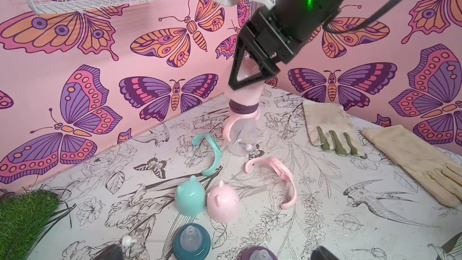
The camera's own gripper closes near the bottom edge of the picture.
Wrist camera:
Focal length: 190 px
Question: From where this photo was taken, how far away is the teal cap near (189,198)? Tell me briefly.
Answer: About 37.5 cm from the camera.

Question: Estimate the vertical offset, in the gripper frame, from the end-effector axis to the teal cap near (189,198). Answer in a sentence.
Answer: You'd move 16.3 cm down.

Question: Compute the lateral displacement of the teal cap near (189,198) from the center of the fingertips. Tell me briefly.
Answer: From here, 5.4 cm left.

